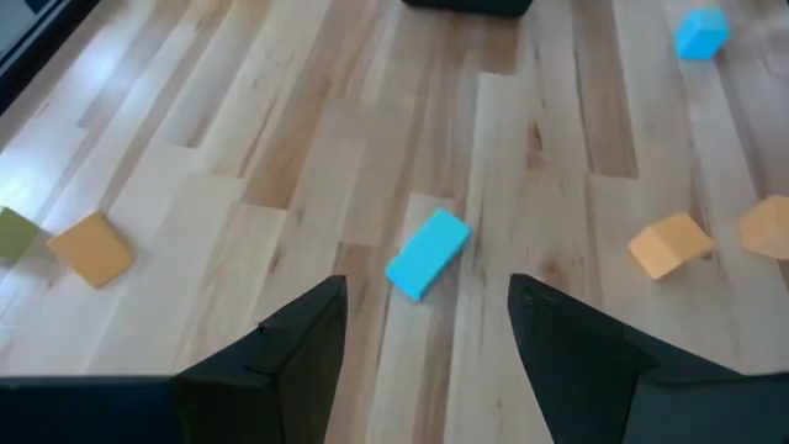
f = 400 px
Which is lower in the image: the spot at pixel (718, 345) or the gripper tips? the spot at pixel (718, 345)
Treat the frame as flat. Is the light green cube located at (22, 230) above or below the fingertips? above
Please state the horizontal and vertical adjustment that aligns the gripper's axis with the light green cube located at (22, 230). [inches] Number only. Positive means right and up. [-10.7, -1.6]
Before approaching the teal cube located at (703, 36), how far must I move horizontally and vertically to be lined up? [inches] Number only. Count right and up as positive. [10.5, 3.7]
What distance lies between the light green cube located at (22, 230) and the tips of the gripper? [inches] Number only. 12.5
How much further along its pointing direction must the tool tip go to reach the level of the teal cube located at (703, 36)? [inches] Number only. 11.9
